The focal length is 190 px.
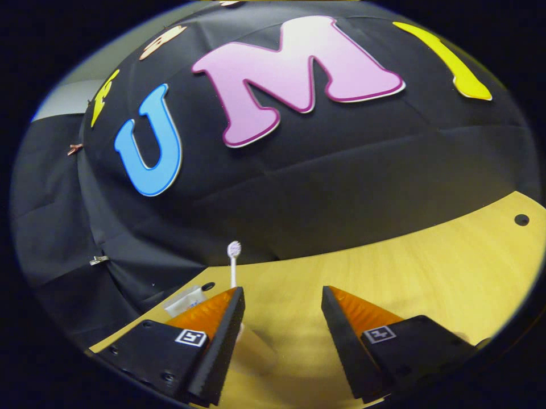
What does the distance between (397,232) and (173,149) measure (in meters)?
0.553

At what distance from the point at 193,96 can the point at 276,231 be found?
0.400 metres

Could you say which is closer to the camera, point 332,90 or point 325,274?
point 332,90

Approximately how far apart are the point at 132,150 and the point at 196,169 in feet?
0.858

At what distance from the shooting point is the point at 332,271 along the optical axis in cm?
33.4

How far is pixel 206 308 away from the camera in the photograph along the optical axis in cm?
10.2

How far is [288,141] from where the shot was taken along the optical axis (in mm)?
312

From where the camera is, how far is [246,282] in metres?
0.414

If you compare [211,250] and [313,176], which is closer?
[313,176]

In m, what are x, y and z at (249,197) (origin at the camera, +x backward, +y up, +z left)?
(-0.393, 0.017, 0.049)

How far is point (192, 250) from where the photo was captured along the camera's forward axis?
22.37 inches

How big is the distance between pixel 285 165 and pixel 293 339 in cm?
33.1

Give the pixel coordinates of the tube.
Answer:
(185,300)

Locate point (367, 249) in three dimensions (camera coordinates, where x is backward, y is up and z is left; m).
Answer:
(-0.355, -0.111, -0.208)

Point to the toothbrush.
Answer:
(233, 262)

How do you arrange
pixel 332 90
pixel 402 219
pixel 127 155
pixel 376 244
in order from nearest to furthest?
pixel 332 90, pixel 402 219, pixel 376 244, pixel 127 155

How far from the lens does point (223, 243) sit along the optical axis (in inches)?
19.94

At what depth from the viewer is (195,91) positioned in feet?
0.964

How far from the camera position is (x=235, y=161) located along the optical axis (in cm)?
35.6

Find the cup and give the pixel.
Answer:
[259,353]
